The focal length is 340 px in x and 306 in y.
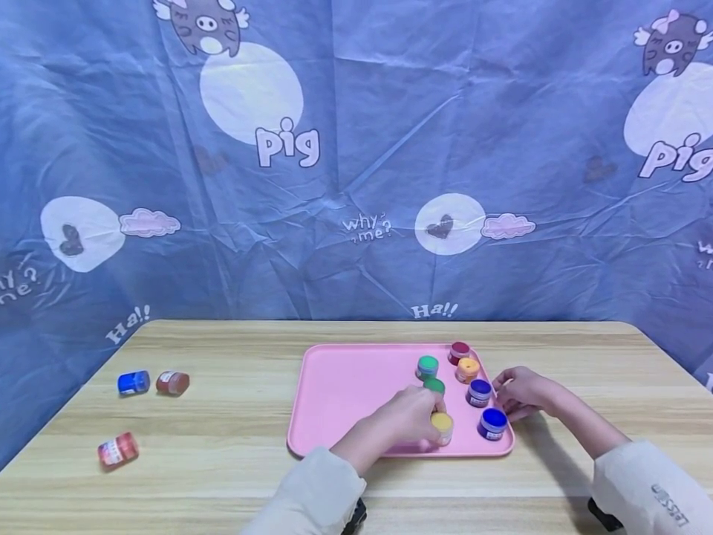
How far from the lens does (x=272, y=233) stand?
60.7cm

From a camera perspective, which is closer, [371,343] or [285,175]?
[285,175]

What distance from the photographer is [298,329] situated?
0.693 metres

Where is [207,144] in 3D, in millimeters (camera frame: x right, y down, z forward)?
(-217, -201, 511)

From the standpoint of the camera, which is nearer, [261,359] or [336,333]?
[261,359]

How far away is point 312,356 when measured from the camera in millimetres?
597

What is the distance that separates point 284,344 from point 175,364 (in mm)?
179

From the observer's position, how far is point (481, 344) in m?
0.634

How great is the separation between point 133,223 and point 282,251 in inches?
9.57

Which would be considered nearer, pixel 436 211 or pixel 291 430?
pixel 291 430

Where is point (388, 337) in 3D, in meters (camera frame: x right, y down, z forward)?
(0.063, 0.150, 0.658)

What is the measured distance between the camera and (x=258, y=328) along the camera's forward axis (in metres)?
0.691

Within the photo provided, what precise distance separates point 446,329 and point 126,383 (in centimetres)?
54.9

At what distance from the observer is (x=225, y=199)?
56.2cm

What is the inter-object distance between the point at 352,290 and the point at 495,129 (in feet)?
1.303

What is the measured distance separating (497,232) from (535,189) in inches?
3.92

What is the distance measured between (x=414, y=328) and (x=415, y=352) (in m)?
0.091

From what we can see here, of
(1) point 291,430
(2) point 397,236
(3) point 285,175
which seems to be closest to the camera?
(1) point 291,430

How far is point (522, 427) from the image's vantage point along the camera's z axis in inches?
18.79

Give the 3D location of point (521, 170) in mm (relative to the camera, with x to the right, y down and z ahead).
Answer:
(269, -177, 554)

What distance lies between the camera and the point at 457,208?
0.598 meters

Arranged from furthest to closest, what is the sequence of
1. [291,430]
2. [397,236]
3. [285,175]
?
[397,236]
[285,175]
[291,430]

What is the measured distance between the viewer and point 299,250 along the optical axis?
0.636m
